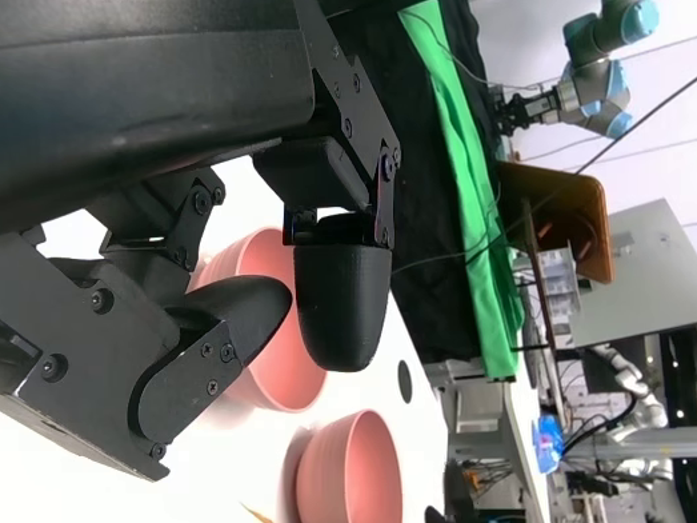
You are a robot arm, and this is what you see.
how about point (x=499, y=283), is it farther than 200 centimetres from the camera nope
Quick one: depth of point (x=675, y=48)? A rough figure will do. about 210 centimetres
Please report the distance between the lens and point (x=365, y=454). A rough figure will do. about 47 centimetres
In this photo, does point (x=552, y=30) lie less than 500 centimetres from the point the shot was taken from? yep
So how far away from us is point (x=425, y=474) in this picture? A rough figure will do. about 73 centimetres
